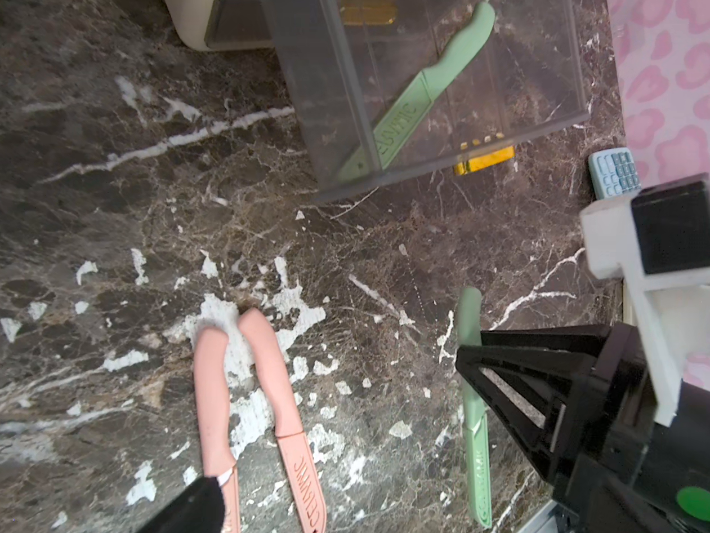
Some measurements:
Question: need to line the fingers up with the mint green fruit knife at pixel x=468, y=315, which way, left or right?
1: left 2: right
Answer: 2

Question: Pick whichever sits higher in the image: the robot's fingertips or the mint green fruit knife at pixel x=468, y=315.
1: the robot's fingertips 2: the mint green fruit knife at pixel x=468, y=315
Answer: 2

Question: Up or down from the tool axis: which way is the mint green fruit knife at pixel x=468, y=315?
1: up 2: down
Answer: 2

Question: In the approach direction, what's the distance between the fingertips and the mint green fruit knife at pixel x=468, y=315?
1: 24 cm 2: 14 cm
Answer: 2

